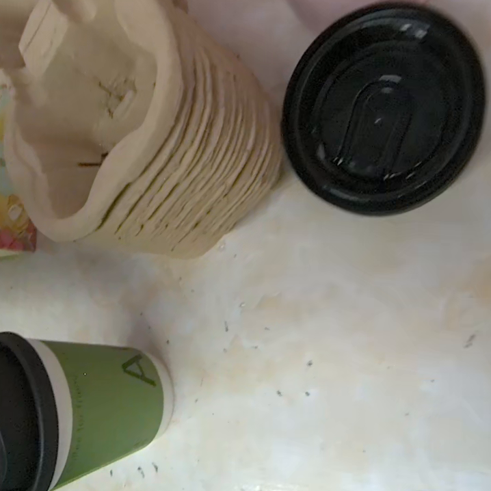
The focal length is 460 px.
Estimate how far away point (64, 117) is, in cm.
25.0
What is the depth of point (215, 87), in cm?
19.2
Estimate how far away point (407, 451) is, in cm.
22.7
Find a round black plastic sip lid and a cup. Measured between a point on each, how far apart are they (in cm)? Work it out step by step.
Round black plastic sip lid: pixel (382, 120), depth ≈ 22.8 cm
Cup: pixel (45, 407), depth ≈ 22.5 cm
Gap in the image plane ≈ 21.2 cm
Depth gap = 22.8 - 22.5 = 0.3 cm
Straight-line distance = √(gap in the image plane² + depth gap²) = √(21.2² + 0.3²) = 21.2 cm
